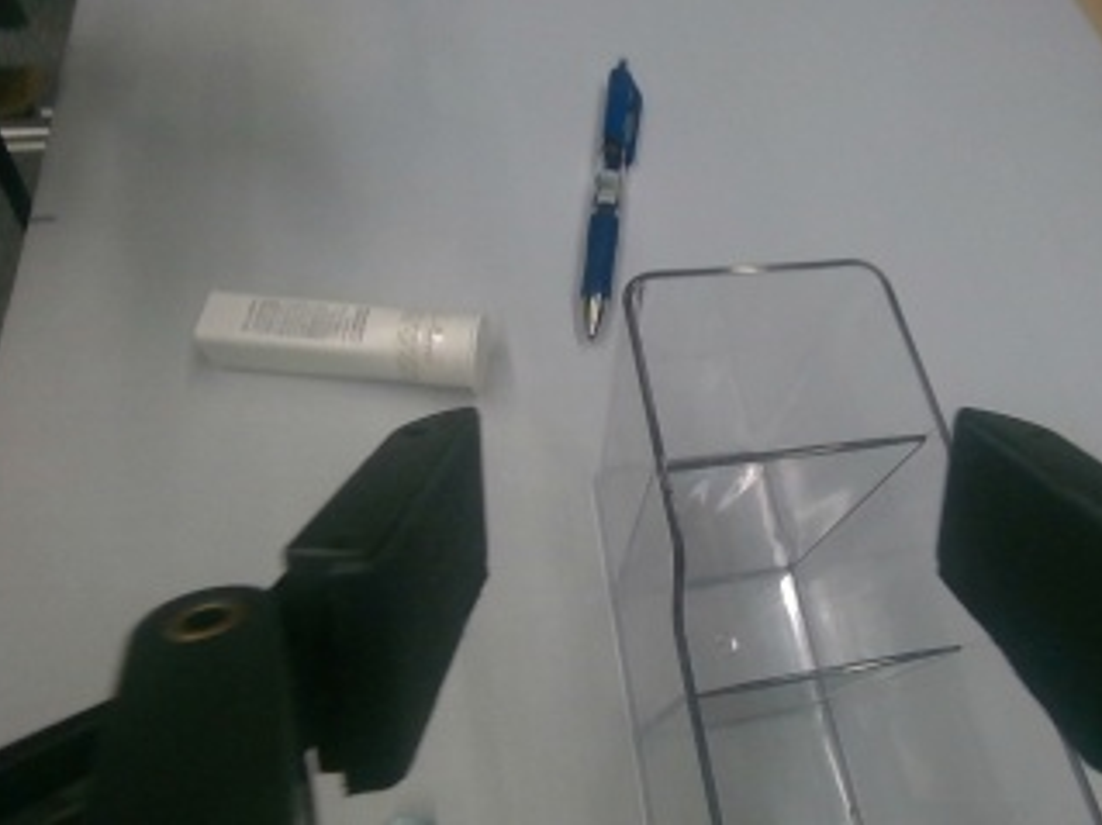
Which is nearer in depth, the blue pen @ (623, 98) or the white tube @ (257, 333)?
the white tube
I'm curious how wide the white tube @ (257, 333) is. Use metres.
0.022 metres
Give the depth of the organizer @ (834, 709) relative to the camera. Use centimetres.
22.5 centimetres
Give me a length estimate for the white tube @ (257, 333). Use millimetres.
90 millimetres
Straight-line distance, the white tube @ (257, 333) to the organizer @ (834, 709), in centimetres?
21.3 centimetres
